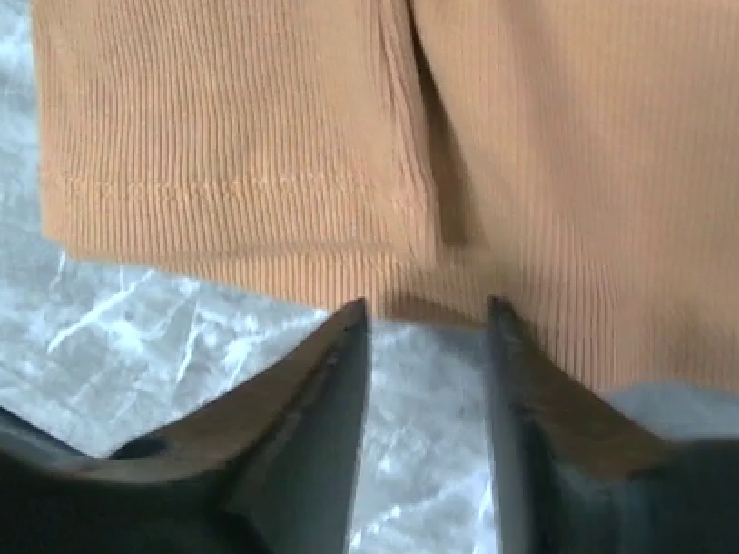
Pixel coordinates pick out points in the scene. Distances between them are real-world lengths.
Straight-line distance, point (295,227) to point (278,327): 3.2 centimetres.
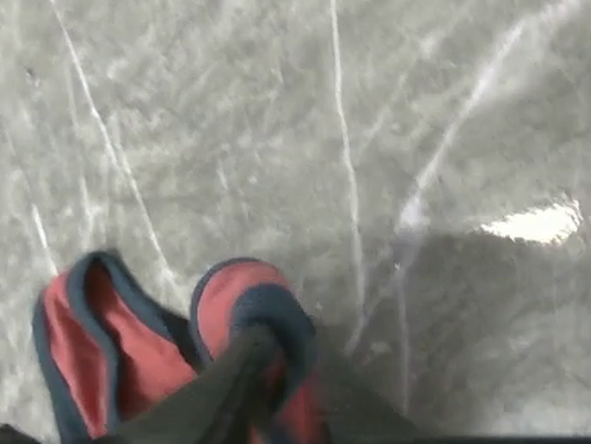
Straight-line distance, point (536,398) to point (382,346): 6.5 centimetres.
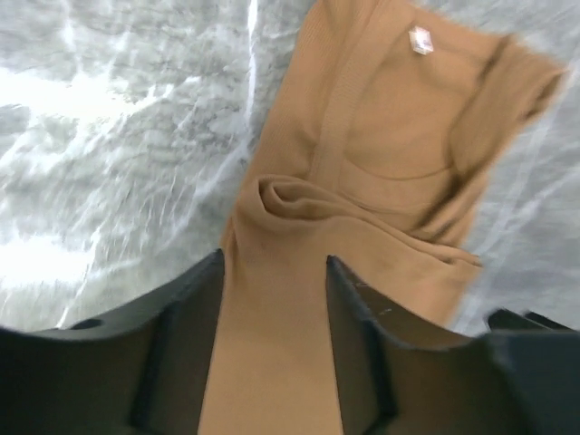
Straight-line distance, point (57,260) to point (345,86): 19.5 centimetres.
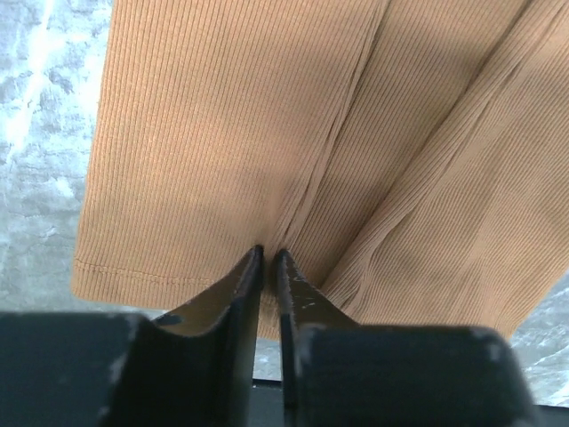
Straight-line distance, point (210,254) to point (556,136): 14.6 centimetres.
